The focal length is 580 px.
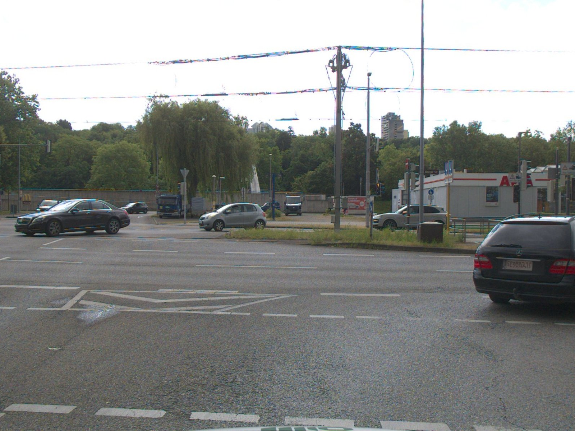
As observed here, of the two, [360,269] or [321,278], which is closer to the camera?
[321,278]

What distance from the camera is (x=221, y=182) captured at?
69.5m

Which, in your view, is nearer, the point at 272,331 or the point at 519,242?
the point at 272,331

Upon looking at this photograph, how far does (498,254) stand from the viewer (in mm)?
8925

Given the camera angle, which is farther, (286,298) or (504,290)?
(286,298)

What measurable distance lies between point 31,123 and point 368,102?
138 ft

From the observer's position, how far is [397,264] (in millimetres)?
15650

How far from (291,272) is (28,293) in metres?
5.79

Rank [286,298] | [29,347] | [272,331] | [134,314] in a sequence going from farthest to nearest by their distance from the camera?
[286,298], [134,314], [272,331], [29,347]

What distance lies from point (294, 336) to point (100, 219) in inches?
795

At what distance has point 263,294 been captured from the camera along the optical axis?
10482 mm

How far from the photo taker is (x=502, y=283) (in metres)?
8.62

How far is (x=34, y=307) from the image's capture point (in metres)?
8.75

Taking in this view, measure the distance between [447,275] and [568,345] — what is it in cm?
668

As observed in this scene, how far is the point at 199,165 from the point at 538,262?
61861mm

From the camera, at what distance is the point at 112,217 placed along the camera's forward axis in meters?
25.8

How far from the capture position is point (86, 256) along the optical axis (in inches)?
637

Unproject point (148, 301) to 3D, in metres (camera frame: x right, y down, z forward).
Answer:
(-2.26, 1.34, 9.39)

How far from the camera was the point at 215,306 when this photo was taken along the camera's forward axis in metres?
9.07

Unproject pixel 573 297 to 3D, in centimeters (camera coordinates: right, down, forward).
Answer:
(400, 109, 819)

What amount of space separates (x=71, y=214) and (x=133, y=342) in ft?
63.6

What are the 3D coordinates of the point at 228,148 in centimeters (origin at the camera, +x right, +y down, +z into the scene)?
(-714, -777, 7051)

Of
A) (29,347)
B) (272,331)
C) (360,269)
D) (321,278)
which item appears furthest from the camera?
(360,269)
